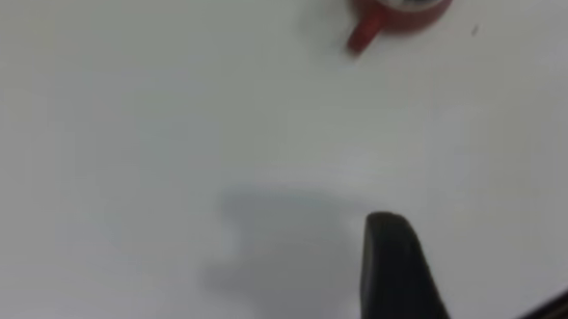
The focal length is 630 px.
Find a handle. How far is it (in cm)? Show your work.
Location: (369, 27)
Opposite edges: (350, 51), (383, 9)
Span in pixels = √((383 − 350)² + (51 − 9)²) = 53 px
True span ≈ 4.8 cm
Depth = focal length × true span ÷ span in pixels = 630 × 4.8 ÷ 53 = 57.1 cm
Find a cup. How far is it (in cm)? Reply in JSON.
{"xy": [391, 10], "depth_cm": 53.0}
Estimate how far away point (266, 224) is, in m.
0.596
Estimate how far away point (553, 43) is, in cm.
60.4
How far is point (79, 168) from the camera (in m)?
0.616
